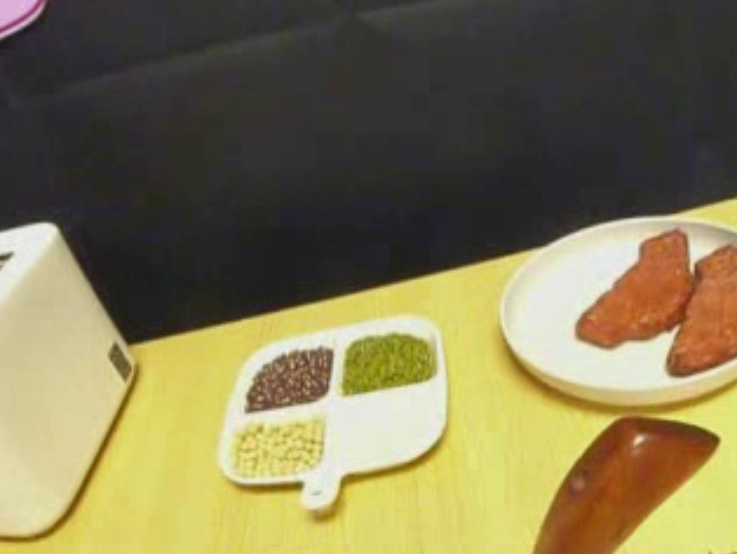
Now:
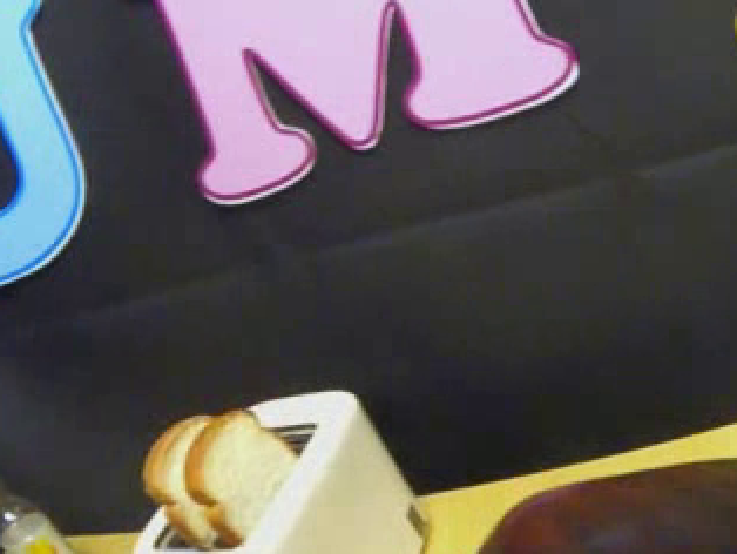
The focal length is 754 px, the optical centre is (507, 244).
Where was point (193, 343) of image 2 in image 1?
out of view
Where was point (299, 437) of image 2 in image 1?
out of view
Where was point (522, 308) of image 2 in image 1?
[233, 157]
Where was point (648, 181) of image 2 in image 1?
[363, 31]
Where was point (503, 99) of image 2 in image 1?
out of view
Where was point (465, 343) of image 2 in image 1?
[178, 193]
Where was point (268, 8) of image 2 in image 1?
out of view
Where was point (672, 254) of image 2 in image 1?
[385, 106]
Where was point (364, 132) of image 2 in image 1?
out of view
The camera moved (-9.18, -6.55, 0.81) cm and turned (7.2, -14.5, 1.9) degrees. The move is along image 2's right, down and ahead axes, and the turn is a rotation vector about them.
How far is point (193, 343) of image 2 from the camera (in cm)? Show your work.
Match in image 1: out of view, so can't triangulate
Depth by eye ≈ 68.0 cm
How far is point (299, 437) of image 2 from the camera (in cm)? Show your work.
Match in image 1: out of view, so can't triangulate
Depth by eye ≈ 51.8 cm
